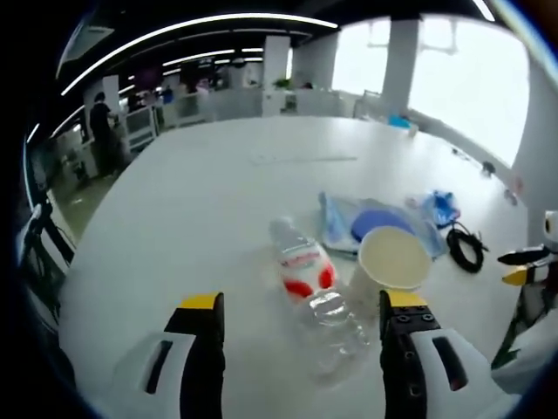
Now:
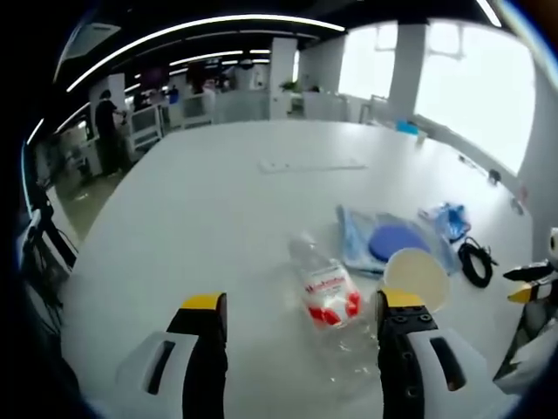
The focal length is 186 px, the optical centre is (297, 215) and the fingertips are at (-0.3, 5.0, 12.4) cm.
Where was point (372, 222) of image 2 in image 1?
[357, 208]
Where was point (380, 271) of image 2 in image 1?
[358, 251]
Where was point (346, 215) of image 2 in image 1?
[328, 200]
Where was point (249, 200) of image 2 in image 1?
[239, 191]
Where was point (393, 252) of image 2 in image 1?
[368, 232]
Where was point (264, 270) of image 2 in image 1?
[248, 252]
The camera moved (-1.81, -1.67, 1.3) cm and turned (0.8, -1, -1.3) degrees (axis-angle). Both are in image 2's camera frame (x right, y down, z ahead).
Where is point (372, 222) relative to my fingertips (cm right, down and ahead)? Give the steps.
Match in image 1: (357, 208)
Lens distortion: too large to triangulate
Estimated depth ~ 28.3 cm
Right of the camera ~ 12.2 cm
Down from the camera ~ 1.1 cm
Offset = (right, down, depth) - fingertips = (12.2, 1.1, 28.3) - (-0.3, 5.0, 12.4) = (12.5, -3.9, 15.9) cm
Is that point where the fingertips would close? no
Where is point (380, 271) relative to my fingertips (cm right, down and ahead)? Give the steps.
Match in image 1: (358, 251)
Lens distortion: too large to triangulate
Estimated depth ~ 21.5 cm
Right of the camera ~ 10.8 cm
Down from the camera ~ 7.2 cm
Offset = (right, down, depth) - fingertips = (10.8, 7.2, 21.5) - (-0.3, 5.0, 12.4) = (11.1, 2.2, 9.1) cm
Is that point where the fingertips would close? no
